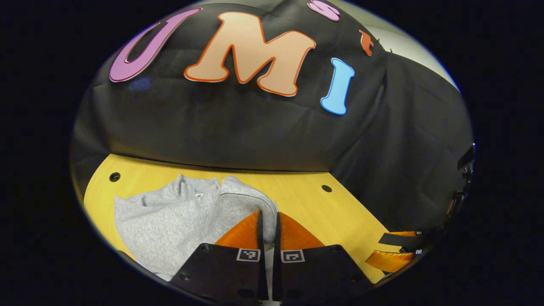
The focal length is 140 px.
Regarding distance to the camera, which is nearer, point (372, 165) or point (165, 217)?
point (165, 217)

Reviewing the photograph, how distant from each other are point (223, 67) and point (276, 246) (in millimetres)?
377

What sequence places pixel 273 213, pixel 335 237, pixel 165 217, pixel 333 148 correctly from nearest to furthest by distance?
pixel 273 213 → pixel 165 217 → pixel 335 237 → pixel 333 148

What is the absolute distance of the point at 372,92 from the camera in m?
0.397

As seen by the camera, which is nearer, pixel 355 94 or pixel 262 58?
pixel 262 58

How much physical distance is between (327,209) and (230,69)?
1.812 ft

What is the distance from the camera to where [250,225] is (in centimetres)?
10.3

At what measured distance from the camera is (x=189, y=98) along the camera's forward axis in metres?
0.268

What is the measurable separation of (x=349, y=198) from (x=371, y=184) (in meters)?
0.172

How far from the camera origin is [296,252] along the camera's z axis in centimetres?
6.2

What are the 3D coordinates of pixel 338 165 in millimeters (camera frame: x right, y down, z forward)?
(327, 51, 618)

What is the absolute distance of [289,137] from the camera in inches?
16.46

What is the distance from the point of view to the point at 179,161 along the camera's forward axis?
1.187ft

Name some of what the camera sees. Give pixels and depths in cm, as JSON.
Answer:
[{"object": "table", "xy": [306, 204], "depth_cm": 40.9}, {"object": "sweater", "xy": [170, 216], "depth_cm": 15.8}, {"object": "sleeve", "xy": [246, 199], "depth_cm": 15.4}]

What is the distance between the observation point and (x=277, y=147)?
0.428m

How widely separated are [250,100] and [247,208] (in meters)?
0.295

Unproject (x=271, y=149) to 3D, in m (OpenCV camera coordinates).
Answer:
(-0.002, -0.024, 0.429)

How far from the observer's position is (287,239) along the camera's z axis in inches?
3.24
